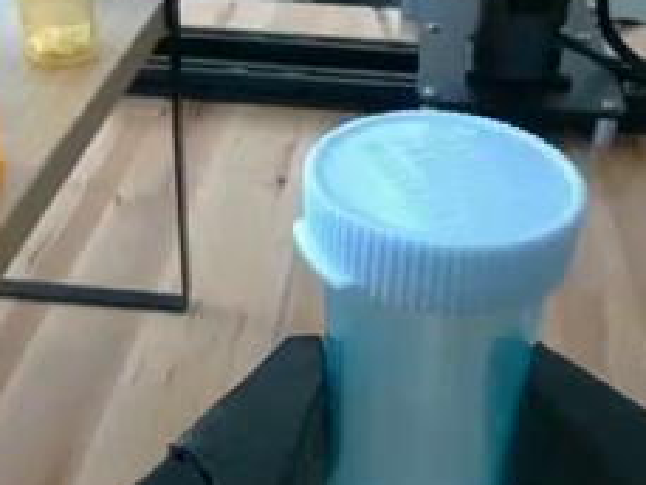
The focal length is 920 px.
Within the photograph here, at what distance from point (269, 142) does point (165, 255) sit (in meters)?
0.126

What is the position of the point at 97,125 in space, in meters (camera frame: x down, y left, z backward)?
(-0.034, 0.066, -0.269)

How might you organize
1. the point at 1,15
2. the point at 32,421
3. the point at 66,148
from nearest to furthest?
the point at 66,148
the point at 1,15
the point at 32,421

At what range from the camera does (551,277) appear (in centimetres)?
8.4

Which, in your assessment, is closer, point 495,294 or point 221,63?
point 495,294

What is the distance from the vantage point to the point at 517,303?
83mm

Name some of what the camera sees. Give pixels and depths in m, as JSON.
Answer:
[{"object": "teal-blue bottle", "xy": [421, 387], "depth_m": 0.088}]

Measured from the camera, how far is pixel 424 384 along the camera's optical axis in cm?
8.8

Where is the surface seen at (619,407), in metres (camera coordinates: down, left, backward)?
(0.015, -0.028, -0.085)

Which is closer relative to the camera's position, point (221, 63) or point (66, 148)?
point (66, 148)

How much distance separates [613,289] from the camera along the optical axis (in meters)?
0.434

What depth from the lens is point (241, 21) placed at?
687mm

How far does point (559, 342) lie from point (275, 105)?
0.862 feet

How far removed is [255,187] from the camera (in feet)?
1.650

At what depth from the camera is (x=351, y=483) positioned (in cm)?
9.8

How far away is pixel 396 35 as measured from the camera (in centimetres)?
65.5

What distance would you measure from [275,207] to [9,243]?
27.8 centimetres
